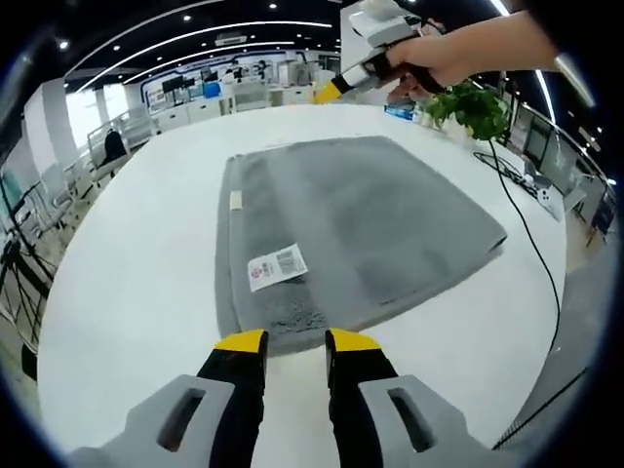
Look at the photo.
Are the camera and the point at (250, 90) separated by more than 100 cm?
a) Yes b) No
a
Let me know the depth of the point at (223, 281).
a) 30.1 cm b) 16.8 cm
b
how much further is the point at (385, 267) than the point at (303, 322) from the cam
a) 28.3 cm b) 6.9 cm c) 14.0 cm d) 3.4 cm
d
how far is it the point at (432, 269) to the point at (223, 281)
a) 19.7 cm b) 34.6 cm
a
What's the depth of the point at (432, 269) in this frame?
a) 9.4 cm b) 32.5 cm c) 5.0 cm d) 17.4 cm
d
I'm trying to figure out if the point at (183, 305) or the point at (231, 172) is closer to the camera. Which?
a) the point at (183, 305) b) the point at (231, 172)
a
